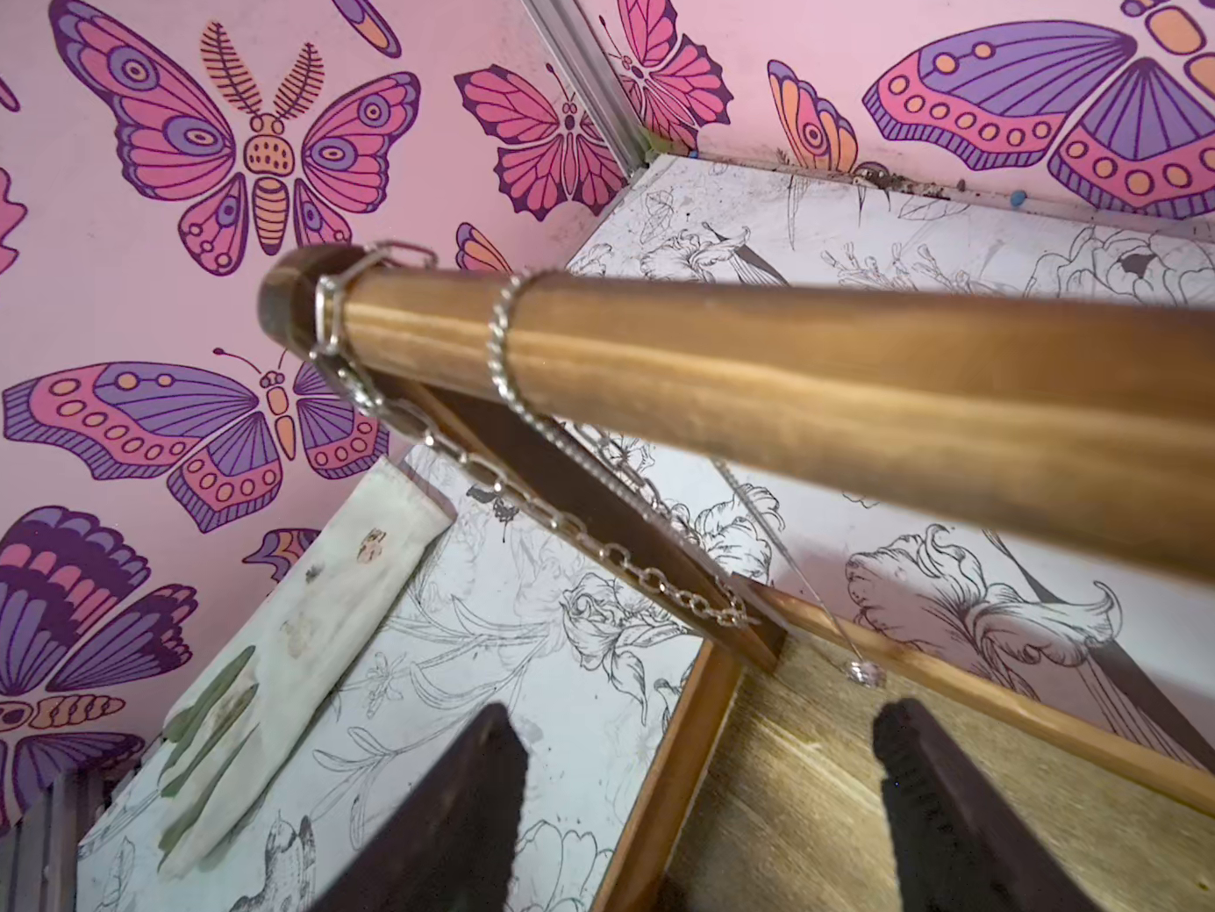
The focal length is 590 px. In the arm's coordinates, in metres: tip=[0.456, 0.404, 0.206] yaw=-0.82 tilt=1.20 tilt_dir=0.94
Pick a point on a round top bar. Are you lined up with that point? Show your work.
Round top bar: pixel (871, 394)
Going straight down, the gripper lands at: (912, 849)
Offset right in the picture ≈ 0.043 m (measured parallel to the ground, though from here the point appears left of the landing spot)
Offset up in the picture ≈ 0.008 m
Picture right, in the arm's axes = (cos(yaw), sin(yaw)) = (cos(-0.82), sin(-0.82)) = (0.682, -0.731)
Picture up, in the arm's axes = (-sin(yaw), cos(yaw)) = (0.731, 0.682)
Move = offset right × picture right + offset up × picture up = 0.043 × (0.682, -0.731) + 0.008 × (0.731, 0.682) = (0.035, -0.026) m
Goal = tip + move = (0.456, 0.404) + (0.035, -0.026) = (0.491, 0.378) m
Distance to move = √(0.035² + (-0.026)²) = 0.044 m
Lined up (within 0.02 m)? 0.044 ≥ 0.02, so no
